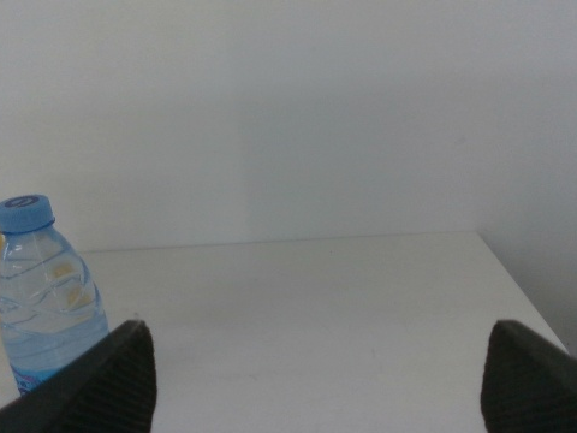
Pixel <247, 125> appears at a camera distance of 60.5 cm.
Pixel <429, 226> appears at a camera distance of 65.4 cm.
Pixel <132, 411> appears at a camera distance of 10.4 cm.
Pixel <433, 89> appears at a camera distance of 59.2 cm.
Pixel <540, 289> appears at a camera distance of 68.7 cm.
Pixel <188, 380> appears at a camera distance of 41.8 cm.
